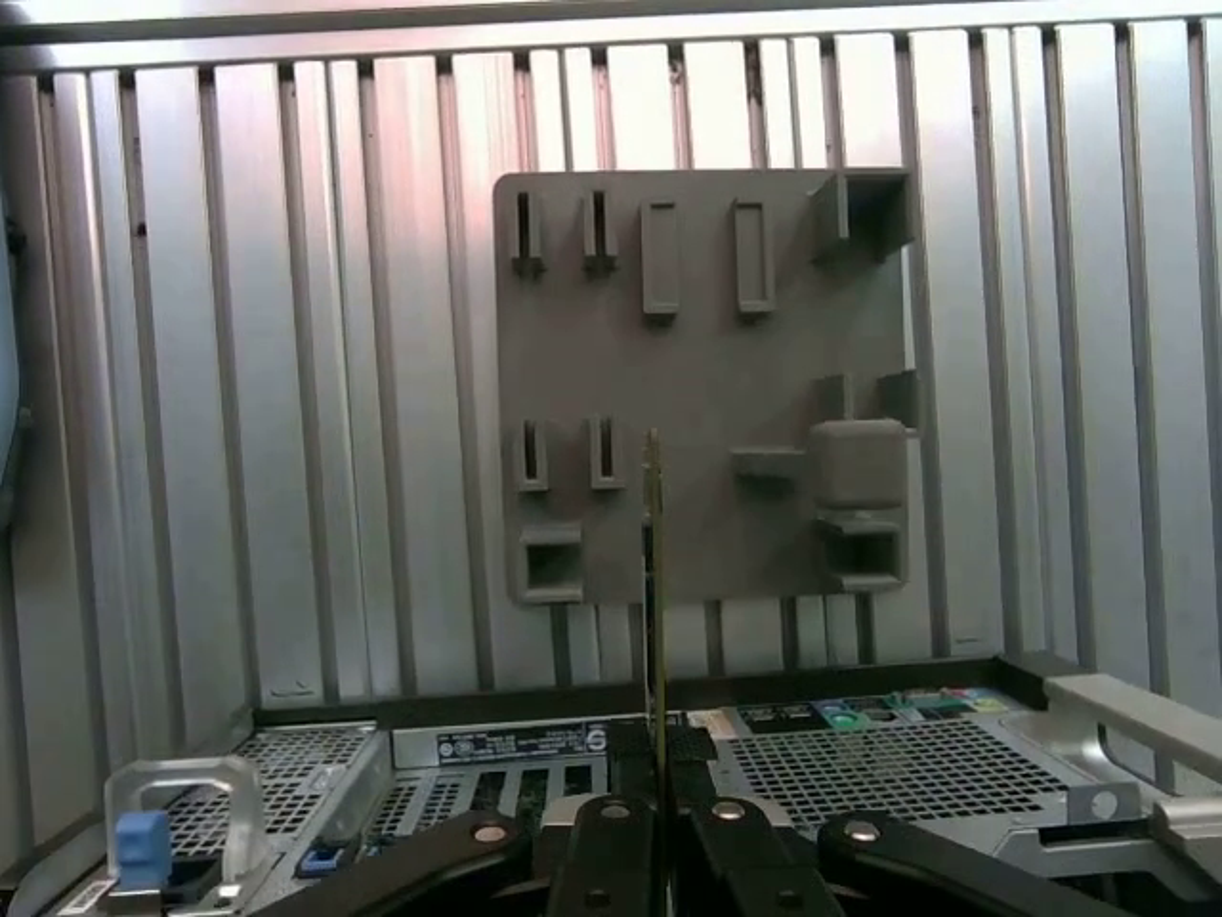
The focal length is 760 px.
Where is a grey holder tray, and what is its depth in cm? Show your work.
Position in the image: (718, 310)
Opposite edges: (703, 172), (713, 598)
Span in pixels = sqrt((713 - 703)^2 + (598 - 172)^2) = 426 px
Real span: about 21.5 cm
Distance from the camera = focal length * real span / span in pixels = 760 * 21.5 / 426 = 38.4 cm
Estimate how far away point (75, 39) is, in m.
0.38
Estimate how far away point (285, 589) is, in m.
0.38
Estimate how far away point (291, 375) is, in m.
0.38
